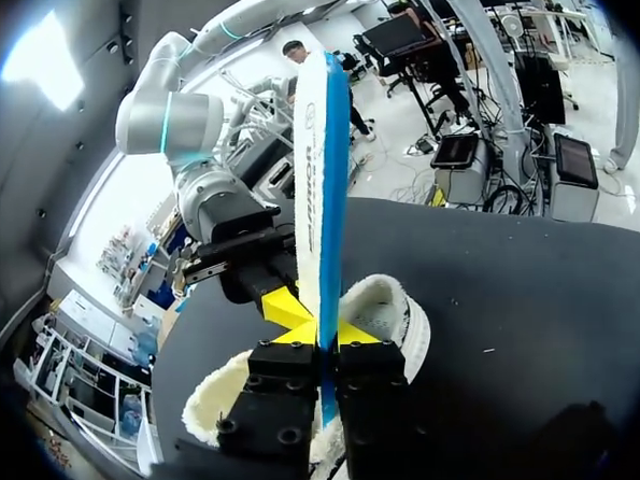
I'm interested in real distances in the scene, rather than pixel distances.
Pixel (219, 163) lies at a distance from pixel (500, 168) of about 46 in.
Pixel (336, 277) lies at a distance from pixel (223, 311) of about 15 in.
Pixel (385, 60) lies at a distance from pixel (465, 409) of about 149 in.
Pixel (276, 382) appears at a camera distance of 3 in.
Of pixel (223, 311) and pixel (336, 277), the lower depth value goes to pixel (336, 277).
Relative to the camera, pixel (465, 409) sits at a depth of 4 in.
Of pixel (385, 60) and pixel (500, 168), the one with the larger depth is pixel (385, 60).
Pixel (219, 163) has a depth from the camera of 11 in.
